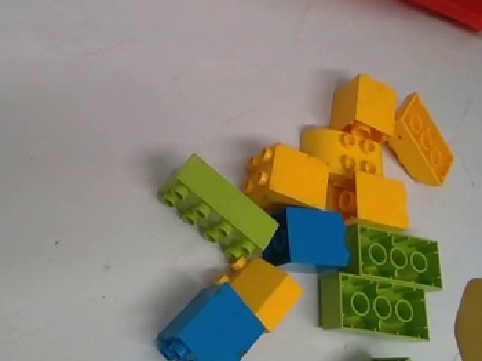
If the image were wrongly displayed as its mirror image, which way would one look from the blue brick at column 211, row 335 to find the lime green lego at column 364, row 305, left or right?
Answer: Left.
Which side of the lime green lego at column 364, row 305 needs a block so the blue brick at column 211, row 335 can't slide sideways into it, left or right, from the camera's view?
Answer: Left.
